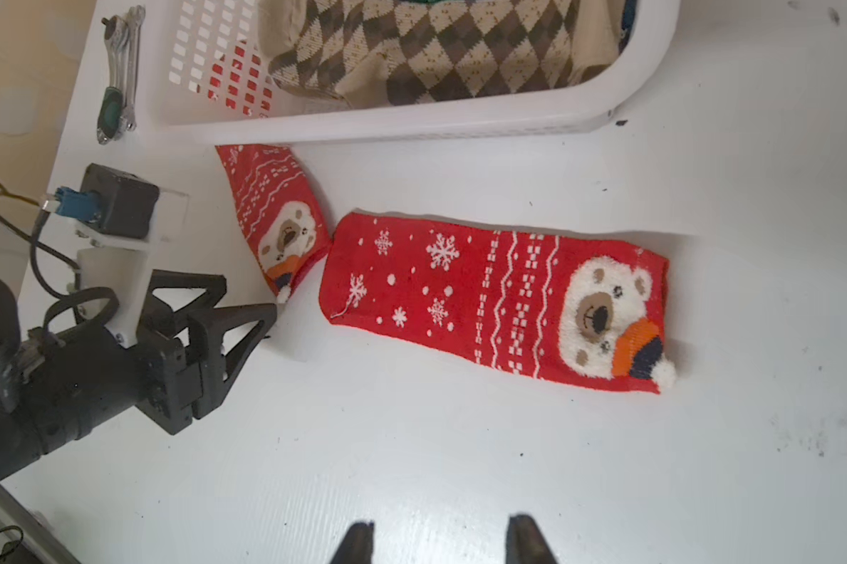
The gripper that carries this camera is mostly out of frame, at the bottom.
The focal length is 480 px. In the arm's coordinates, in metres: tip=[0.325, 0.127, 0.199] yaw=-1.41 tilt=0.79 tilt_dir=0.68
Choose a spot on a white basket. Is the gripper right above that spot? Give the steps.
White basket: at (217, 97)
Where the gripper would land: (580, 448)
Error right in the image ≈ -0.247 m
Error up in the image ≈ 0.232 m
Image right, in the arm's axes = (cos(yaw), sin(yaw)) = (cos(-1.41), sin(-1.41)) = (0.160, -0.987)
Image up, in the arm's axes = (-sin(yaw), cos(yaw)) = (0.987, 0.160)
Move = error right × image right + error up × image up = -0.247 × (0.160, -0.987) + 0.232 × (0.987, 0.160) = (0.189, 0.281) m
New position = tip + move = (0.325, 0.127) + (0.189, 0.281) = (0.514, 0.408) m
Distance to move = √(0.189² + 0.281²) = 0.339 m
Lined up (within 0.02 m)? 0.339 ≥ 0.02, so no
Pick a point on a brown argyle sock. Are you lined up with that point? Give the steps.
Brown argyle sock: at (365, 50)
Where the gripper would land: (580, 448)
Error right in the image ≈ -0.124 m
Error up in the image ≈ 0.243 m
Image right, in the arm's axes = (cos(yaw), sin(yaw)) = (cos(-1.41), sin(-1.41)) = (0.160, -0.987)
Image up, in the arm's axes = (-sin(yaw), cos(yaw)) = (0.987, 0.160)
Move = error right × image right + error up × image up = -0.124 × (0.160, -0.987) + 0.243 × (0.987, 0.160) = (0.220, 0.161) m
New position = tip + move = (0.325, 0.127) + (0.220, 0.161) = (0.545, 0.288) m
Distance to move = √(0.220² + 0.161²) = 0.273 m
Lined up (within 0.02 m)? 0.273 ≥ 0.02, so no
